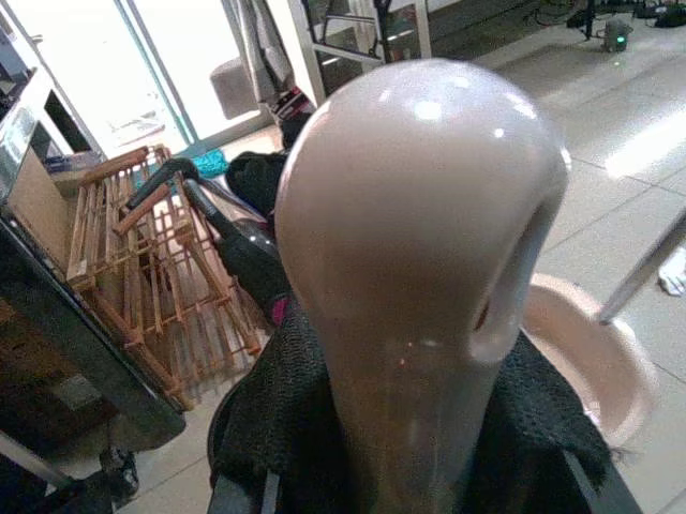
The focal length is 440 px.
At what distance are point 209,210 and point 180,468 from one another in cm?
58.3

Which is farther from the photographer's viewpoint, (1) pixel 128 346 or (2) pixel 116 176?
(2) pixel 116 176

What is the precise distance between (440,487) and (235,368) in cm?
113.6

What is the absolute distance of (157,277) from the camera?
1.023m

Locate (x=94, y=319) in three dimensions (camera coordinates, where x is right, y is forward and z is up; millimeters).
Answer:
(-483, 840, -122)

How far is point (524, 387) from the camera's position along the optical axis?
0.202 ft

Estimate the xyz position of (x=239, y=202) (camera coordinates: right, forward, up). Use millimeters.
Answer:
(-276, 1131, 137)

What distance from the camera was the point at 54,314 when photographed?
2.543 feet

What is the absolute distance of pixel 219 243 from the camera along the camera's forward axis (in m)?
1.087

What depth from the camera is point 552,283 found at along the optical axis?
587 mm

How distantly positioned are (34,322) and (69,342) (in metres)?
0.069

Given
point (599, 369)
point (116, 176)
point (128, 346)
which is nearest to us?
point (599, 369)

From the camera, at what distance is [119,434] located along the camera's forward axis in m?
1.055

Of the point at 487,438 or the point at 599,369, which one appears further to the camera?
the point at 599,369

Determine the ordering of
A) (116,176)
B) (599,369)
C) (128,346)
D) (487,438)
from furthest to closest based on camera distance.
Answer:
1. (116,176)
2. (128,346)
3. (599,369)
4. (487,438)

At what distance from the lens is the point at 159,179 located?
99.3cm

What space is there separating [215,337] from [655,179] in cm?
133.9

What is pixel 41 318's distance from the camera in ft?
2.527

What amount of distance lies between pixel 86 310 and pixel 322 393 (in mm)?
909

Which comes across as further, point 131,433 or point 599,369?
point 131,433

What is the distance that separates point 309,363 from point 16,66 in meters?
1.749

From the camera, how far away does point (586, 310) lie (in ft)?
1.795

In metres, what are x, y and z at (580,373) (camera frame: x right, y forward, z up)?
(0.307, 0.576, -0.154)
